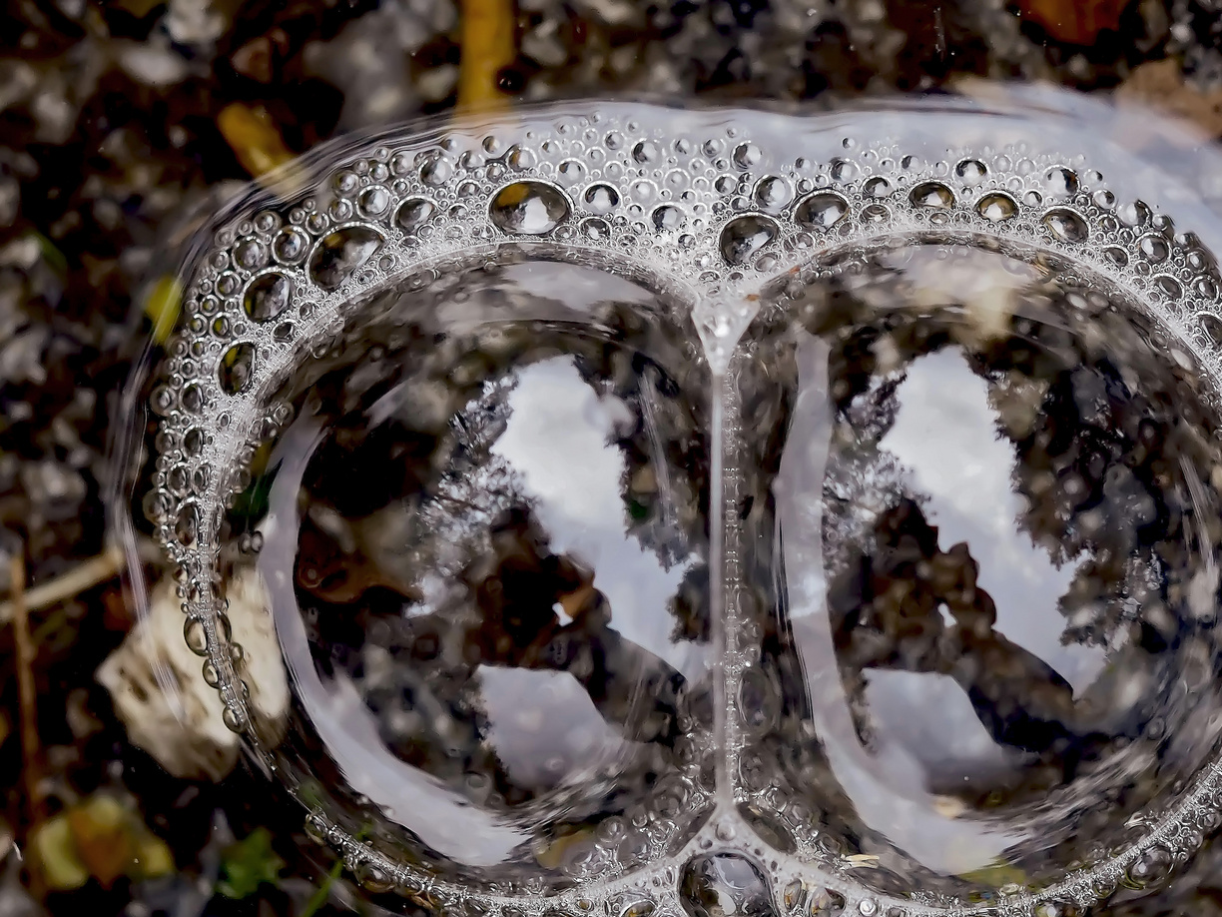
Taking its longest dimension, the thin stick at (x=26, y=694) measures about 0.6 inches.
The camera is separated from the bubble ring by 3.9 inches.
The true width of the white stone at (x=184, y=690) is 0.4 inches.
